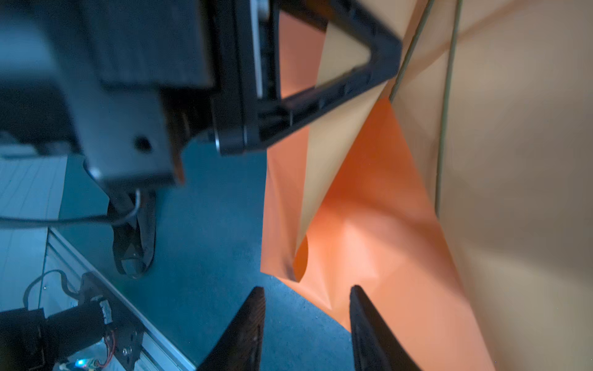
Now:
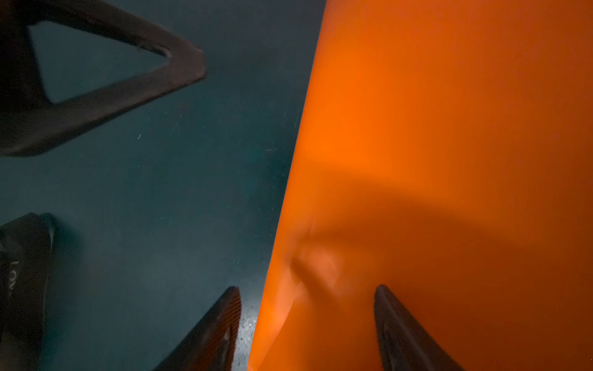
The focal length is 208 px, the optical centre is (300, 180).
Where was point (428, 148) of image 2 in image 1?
out of view
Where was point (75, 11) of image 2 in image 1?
moved
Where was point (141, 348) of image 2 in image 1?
[209, 175]
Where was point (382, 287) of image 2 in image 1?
on the gripper
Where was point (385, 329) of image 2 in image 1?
on the gripper
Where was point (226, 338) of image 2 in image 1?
on the gripper
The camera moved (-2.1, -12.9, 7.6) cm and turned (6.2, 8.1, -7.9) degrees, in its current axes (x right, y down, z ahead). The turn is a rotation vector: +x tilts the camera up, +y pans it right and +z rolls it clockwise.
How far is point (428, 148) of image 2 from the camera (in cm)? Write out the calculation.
In image 1: out of view, so can't triangulate
Depth ~ 11.1 cm
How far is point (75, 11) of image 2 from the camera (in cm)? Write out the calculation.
In image 1: it moved, so can't triangulate
Depth ~ 7.6 cm
